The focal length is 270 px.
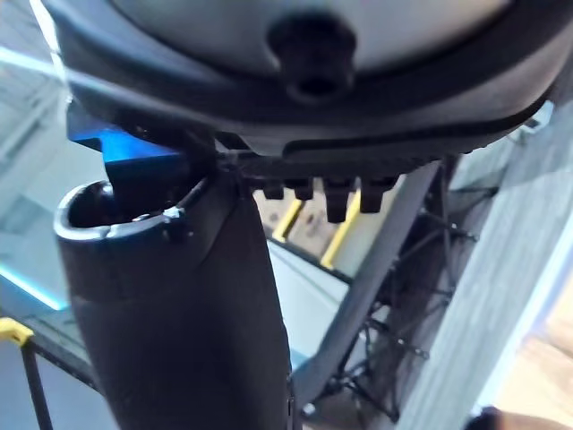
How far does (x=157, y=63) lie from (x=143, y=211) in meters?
0.034

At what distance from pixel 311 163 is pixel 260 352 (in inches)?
2.13

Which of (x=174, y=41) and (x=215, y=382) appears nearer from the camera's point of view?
(x=174, y=41)

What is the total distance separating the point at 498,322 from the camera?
0.900m

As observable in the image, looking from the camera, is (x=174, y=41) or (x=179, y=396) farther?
(x=179, y=396)

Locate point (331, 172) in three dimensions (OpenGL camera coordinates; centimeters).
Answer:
(1.1, 1.3, -7.7)

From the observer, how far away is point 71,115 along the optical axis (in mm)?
64

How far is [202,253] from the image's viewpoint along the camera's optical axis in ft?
0.197

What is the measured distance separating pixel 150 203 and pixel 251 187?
0.025 m

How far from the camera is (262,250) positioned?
0.079 metres

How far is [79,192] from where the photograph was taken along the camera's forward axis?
0.069m

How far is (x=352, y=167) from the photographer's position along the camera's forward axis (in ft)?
0.246

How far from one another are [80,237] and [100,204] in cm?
1.6

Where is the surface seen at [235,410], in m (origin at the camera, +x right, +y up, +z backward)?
(-0.016, -0.053, -0.074)

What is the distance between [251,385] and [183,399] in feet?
0.057

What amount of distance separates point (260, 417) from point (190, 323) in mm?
41

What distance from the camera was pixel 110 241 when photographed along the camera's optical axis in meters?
0.053

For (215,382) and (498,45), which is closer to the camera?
(498,45)

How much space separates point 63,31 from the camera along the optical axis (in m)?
0.047

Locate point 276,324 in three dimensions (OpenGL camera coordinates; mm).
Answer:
(-5, -33, -86)

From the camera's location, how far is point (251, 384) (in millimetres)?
75
